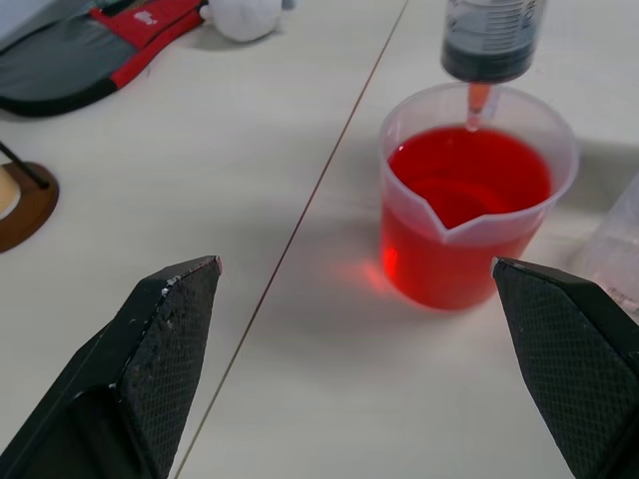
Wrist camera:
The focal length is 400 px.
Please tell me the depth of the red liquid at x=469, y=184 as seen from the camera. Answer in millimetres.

Approx. 234 mm.

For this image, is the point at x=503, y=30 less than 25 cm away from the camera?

Yes.

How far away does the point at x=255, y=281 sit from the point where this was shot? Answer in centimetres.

Approx. 27.2 cm.

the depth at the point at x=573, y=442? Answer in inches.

Approx. 2.7 in.

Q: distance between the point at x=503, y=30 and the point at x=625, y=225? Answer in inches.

Approx. 5.5 in.

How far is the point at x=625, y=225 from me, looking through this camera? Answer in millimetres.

Approx. 216 mm.

